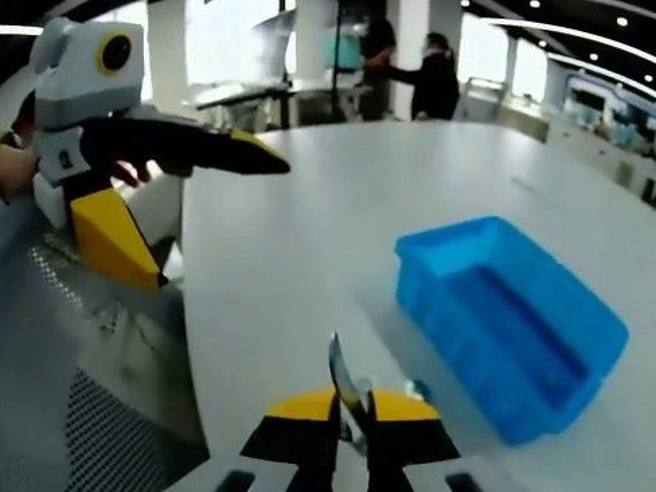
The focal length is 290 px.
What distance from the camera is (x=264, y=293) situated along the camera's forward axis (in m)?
0.235

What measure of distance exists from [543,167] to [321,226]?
0.632 metres

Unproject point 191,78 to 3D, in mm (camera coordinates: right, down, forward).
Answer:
(-1915, -2275, 3092)

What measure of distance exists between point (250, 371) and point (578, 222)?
0.510 m

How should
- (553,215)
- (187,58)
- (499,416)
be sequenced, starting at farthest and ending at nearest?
(187,58) > (553,215) > (499,416)

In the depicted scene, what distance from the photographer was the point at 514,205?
1.222ft

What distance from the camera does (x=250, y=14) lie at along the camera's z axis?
278.0 cm

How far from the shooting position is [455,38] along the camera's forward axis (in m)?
2.892

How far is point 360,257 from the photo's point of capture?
0.274 m

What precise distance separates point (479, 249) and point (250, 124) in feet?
7.321

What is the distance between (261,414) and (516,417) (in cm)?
15.0

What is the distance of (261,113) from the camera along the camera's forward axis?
2.062 meters

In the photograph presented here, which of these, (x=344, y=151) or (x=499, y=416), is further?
(x=344, y=151)

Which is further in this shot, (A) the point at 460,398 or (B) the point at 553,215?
(B) the point at 553,215

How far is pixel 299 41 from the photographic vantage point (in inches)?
129.25

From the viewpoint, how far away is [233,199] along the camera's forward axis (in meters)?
0.379

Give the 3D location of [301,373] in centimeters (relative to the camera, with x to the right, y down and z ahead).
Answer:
(-1.8, 8.4, 17.5)

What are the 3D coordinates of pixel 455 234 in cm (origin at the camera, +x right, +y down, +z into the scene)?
(10.5, -1.0, 22.1)

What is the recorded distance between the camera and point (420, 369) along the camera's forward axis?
0.174 meters

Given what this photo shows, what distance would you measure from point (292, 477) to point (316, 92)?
2126 mm

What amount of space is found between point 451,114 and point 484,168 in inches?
50.95

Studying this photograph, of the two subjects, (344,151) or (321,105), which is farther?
(321,105)

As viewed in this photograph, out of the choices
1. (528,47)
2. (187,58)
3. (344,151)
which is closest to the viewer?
(344,151)
